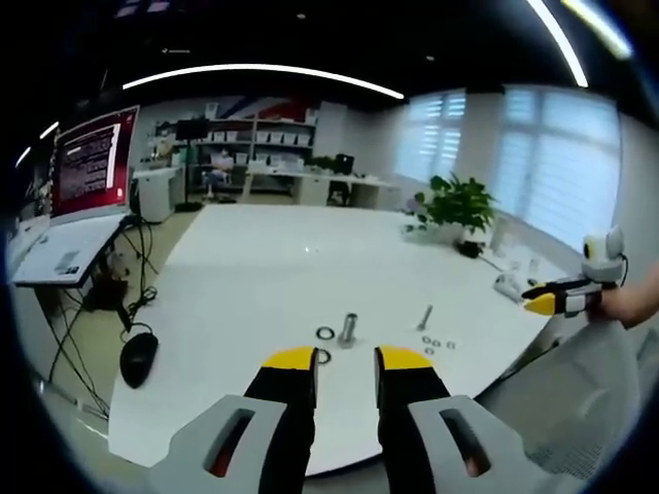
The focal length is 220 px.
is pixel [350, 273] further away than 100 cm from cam no
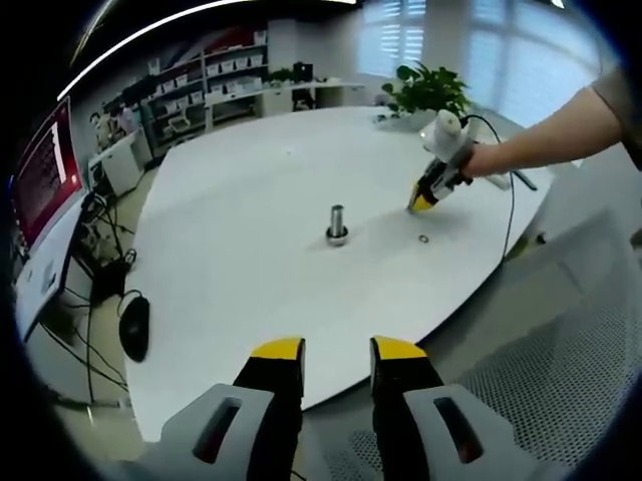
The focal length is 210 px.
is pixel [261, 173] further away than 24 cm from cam yes
